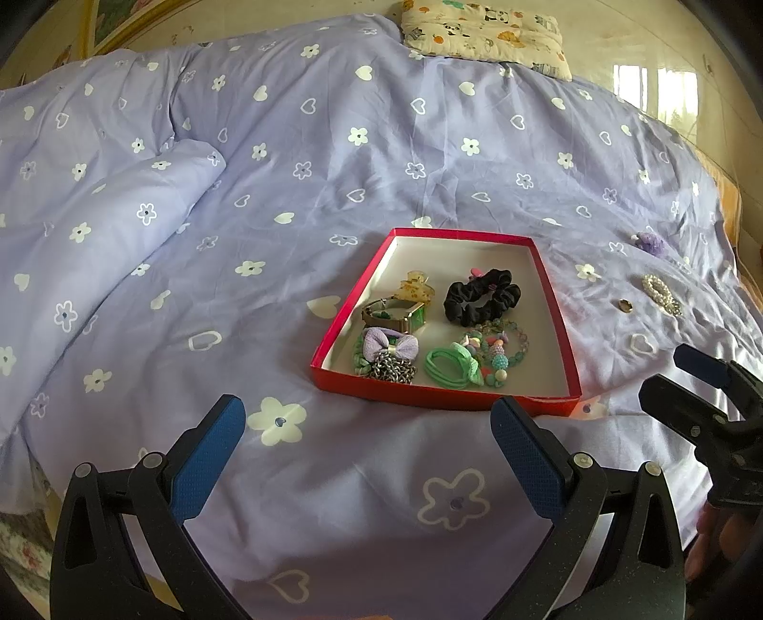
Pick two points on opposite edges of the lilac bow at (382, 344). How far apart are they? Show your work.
Actual size ≈ 4.8 cm
Edges: (363, 344), (418, 344)
Size in pixels = 418 - 363 = 55 px
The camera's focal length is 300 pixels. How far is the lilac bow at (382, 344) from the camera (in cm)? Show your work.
Depth = focal length * actual size / size in pixels = 300 * 4.8 / 55 = 26.2 cm
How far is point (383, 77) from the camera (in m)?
0.470
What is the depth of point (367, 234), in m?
0.449
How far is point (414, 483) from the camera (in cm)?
14.9
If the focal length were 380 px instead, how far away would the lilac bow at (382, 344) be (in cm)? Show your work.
Depth = focal length * actual size / size in pixels = 380 * 4.8 / 55 = 33.2 cm
